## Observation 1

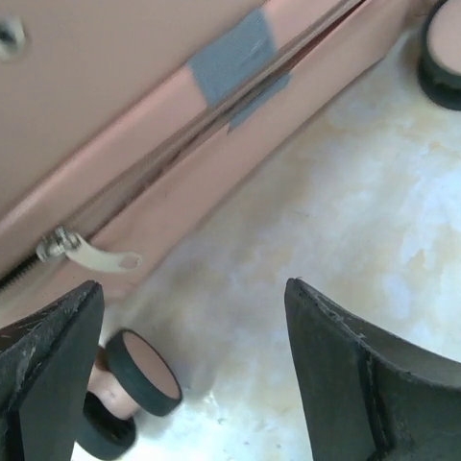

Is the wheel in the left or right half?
left
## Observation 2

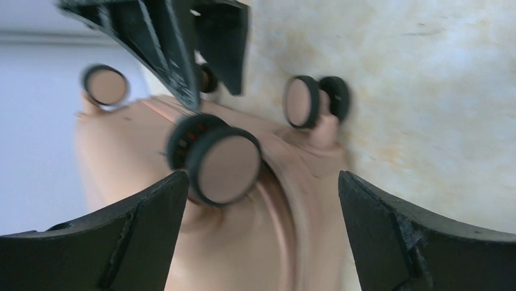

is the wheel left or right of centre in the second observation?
left
